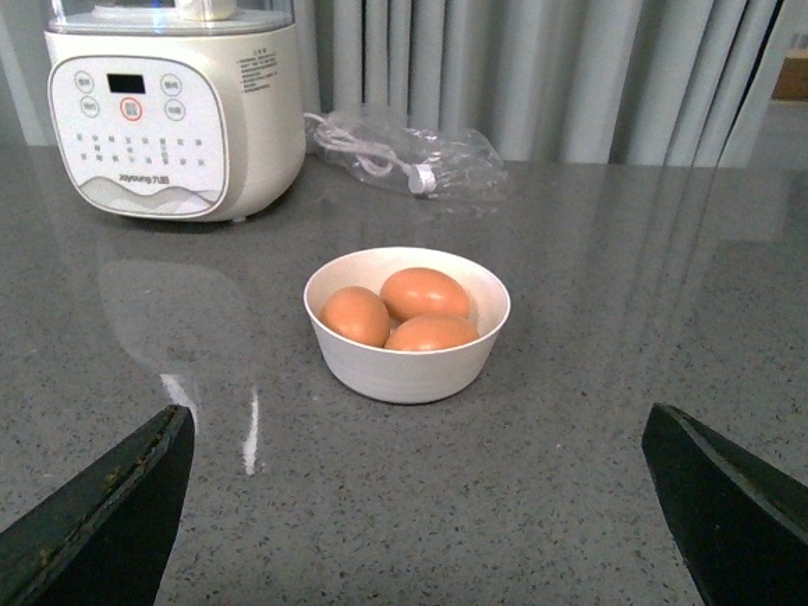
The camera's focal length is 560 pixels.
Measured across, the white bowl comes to 0.11 m.
